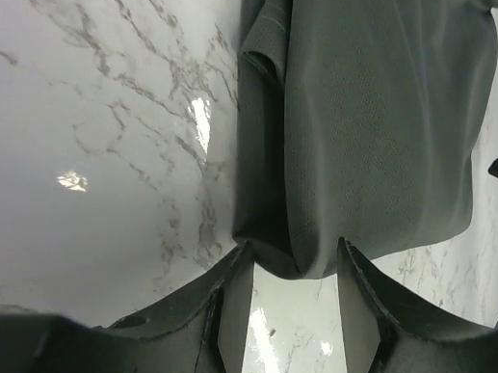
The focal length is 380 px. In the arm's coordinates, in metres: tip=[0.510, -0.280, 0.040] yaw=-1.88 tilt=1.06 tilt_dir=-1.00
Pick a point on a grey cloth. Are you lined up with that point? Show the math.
Grey cloth: at (367, 66)
Going straight down, the gripper lands at: (279, 247)
Gap right in the picture ~ 0.058 m
Gap up in the picture ~ 0.079 m
Picture right, in the arm's axes = (cos(yaw), sin(yaw)) = (cos(-1.88), sin(-1.88)) = (-0.304, -0.953)
Picture up, in the arm's axes = (-sin(yaw), cos(yaw)) = (0.953, -0.304)
Move = gap right * picture right + gap up * picture up = 0.058 * (-0.304, -0.953) + 0.079 * (0.953, -0.304) = (0.058, -0.079) m
Target = tip + move = (0.510, -0.280) + (0.058, -0.079) = (0.568, -0.359) m
Length of the move = sqrt(0.058**2 + (-0.079)**2) = 0.098 m
Lined up (within 0.02 m)? 0.098 >= 0.02, so no
